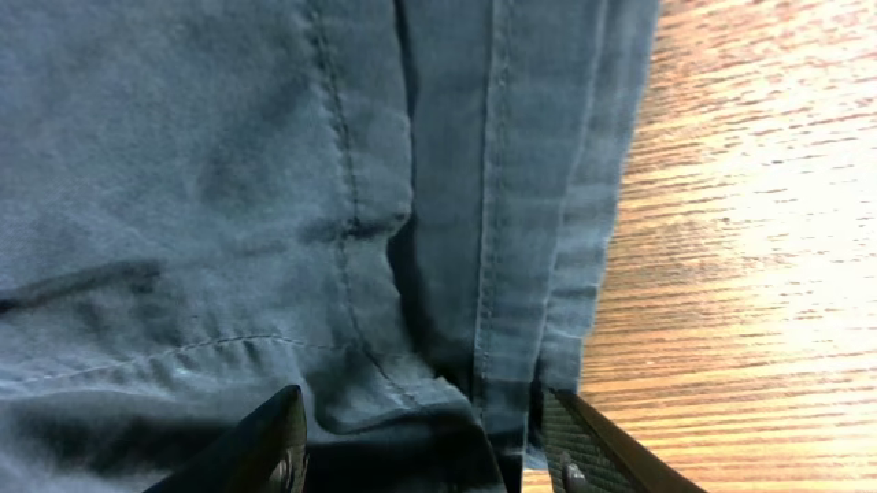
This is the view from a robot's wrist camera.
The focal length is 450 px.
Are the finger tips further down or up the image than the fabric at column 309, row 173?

down

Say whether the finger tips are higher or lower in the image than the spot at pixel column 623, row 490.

higher

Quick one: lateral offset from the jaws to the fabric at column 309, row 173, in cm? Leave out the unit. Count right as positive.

-2.1

